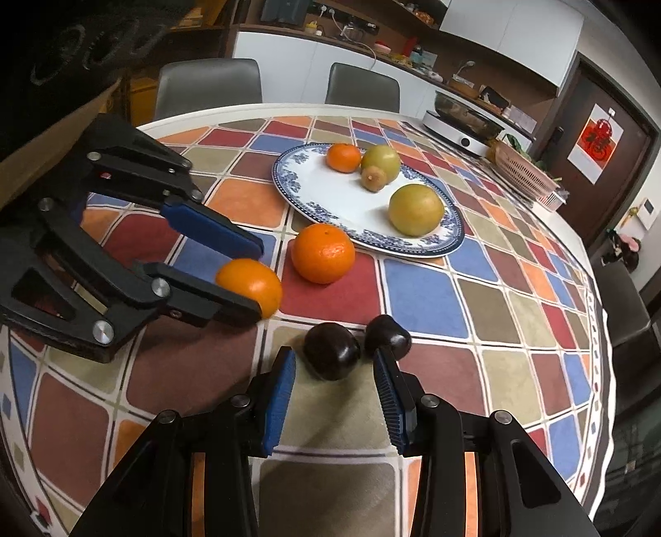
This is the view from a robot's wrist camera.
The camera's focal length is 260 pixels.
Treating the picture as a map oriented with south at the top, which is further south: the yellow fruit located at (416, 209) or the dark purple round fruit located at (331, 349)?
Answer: the yellow fruit
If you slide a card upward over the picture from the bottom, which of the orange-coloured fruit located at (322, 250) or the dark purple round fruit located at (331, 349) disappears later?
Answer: the orange-coloured fruit
